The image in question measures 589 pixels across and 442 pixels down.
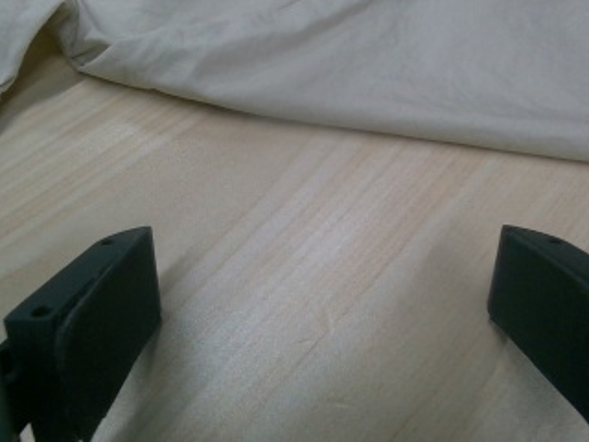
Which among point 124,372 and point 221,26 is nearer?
point 124,372

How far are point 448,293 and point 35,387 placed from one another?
0.301 feet

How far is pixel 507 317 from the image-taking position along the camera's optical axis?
0.092 m

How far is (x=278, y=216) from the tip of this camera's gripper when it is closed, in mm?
15

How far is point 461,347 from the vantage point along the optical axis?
0.322 ft

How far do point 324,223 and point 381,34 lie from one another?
0.077m

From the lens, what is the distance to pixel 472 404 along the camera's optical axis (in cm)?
9.2

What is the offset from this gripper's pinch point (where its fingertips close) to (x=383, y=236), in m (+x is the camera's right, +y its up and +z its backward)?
(0.018, 0.003, 0.001)

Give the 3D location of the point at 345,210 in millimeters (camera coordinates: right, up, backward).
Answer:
(15, 3, -116)

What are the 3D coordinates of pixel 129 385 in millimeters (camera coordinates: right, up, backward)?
(-39, -39, -92)

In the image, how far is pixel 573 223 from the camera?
115mm

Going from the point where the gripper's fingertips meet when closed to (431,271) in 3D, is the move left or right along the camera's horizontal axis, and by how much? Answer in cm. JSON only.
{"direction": "right", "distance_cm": 3.0}

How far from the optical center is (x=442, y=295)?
0.342 ft

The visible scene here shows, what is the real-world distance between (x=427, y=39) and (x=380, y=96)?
0.034 meters

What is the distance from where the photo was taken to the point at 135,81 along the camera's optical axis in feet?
0.420

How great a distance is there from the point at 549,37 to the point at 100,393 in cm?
17.6

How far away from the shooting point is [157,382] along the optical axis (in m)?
0.093

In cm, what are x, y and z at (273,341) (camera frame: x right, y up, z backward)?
(-0.5, -3.0, -9.8)

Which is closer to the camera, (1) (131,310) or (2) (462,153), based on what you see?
(1) (131,310)

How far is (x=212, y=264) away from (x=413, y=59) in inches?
3.81

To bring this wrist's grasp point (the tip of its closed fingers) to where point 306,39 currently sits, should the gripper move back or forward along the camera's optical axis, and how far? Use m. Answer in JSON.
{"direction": "forward", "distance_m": 0.024}

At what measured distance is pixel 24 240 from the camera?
4.31 inches

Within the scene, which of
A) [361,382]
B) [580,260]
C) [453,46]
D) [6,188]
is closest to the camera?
[580,260]

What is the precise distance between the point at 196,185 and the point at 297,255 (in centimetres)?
3.8

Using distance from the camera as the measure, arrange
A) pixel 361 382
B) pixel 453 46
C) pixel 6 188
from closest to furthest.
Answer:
pixel 361 382, pixel 6 188, pixel 453 46

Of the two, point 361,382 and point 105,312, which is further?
point 361,382

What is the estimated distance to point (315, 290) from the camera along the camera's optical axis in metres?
0.105
